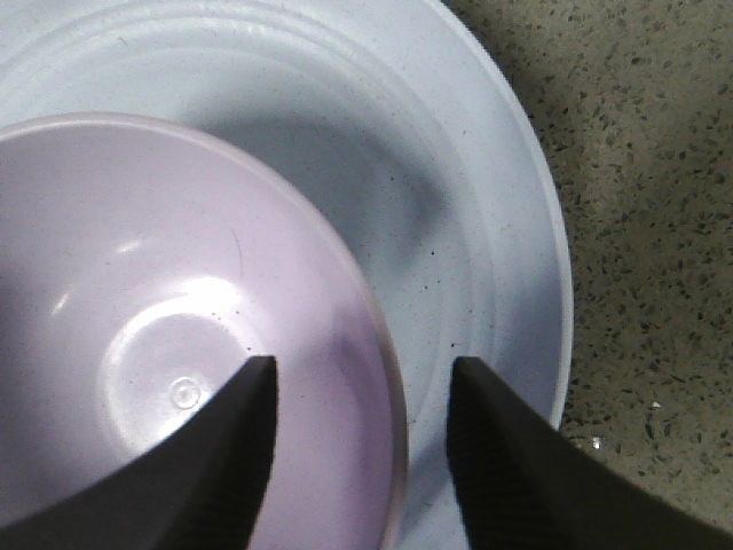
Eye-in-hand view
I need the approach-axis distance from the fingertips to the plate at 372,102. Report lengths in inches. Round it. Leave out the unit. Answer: 3
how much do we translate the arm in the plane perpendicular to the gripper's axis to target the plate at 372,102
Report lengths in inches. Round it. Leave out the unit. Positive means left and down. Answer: (0, -2)
